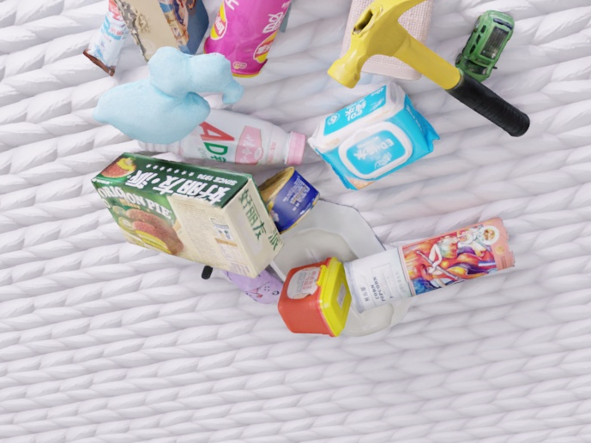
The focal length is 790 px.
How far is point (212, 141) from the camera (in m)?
0.924
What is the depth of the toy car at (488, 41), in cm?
88.8
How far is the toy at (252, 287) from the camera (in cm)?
110.9
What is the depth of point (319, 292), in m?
1.003
